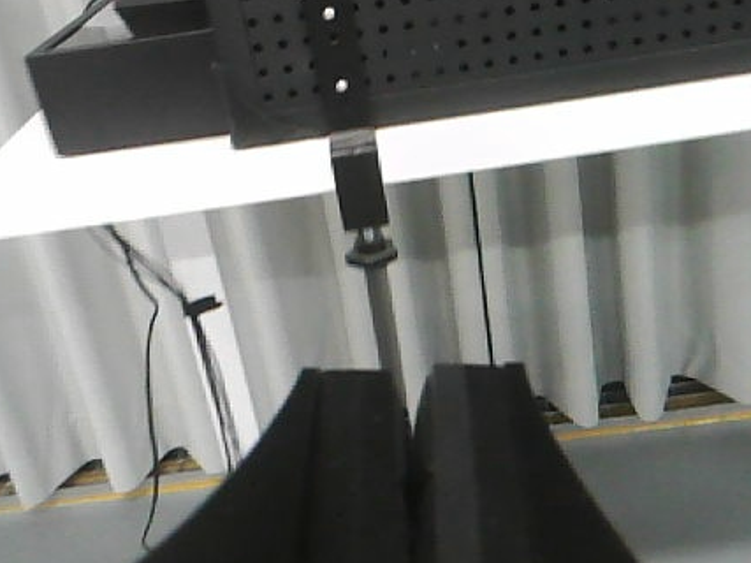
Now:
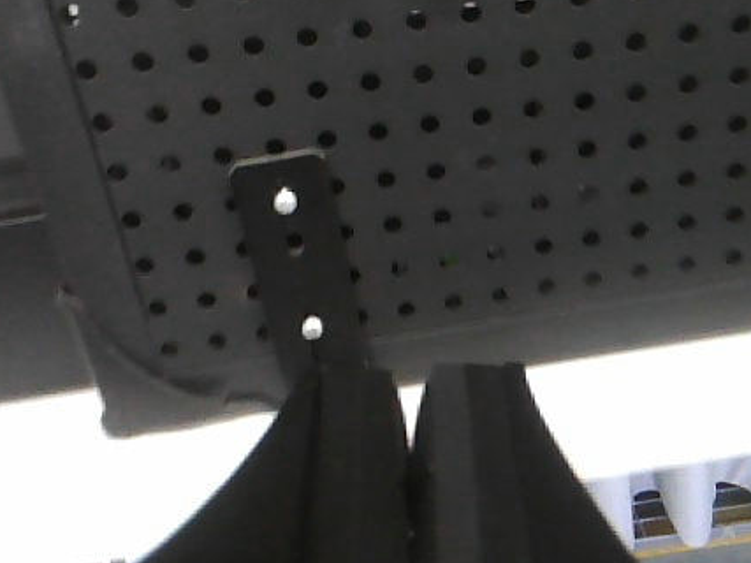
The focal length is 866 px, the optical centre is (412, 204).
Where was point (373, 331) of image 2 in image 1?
[373, 91]
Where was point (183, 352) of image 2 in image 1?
[275, 99]
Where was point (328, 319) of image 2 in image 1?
[349, 80]
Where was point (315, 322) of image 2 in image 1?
[343, 82]
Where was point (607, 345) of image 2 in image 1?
[499, 104]
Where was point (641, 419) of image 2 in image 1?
[514, 138]
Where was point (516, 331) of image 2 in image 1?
[449, 93]
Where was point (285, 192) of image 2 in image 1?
[329, 8]
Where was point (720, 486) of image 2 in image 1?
[675, 379]
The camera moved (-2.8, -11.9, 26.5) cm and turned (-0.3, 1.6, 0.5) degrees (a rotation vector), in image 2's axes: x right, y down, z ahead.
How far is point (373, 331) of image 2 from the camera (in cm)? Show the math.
In image 1: (373, 91)
Lens distortion: small
With the camera's turn undone = (373, 91) rotated by (0.3, -1.6, -0.5) degrees = (348, 87)
Disparity in y = 87 - 331 = -244 px
Pixels from centre = 87 - 204 = -117 px
Depth = (focal length * move down - pixels from centre * move ahead) / disparity = (866 * (-11.9) - (-117) * 26.5) / (-244) = (-10305.4 - (-3100.5)) / (-244) = -7204.9 / (-244) = 29.5 cm
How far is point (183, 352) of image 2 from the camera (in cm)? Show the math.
In image 1: (275, 99)
Lens distortion: small
With the camera's turn undone = (275, 99) rotated by (0.3, -1.6, -0.5) degrees = (249, 95)
Disparity in y = 95 - 352 = -257 px
Pixels from centre = 95 - 204 = -109 px
Depth = (focal length * move down - pixels from centre * move ahead) / disparity = (866 * (-11.9) - (-109) * 26.5) / (-257) = (-10305.4 - (-2888.5)) / (-257) = -7416.9 / (-257) = 28.9 cm
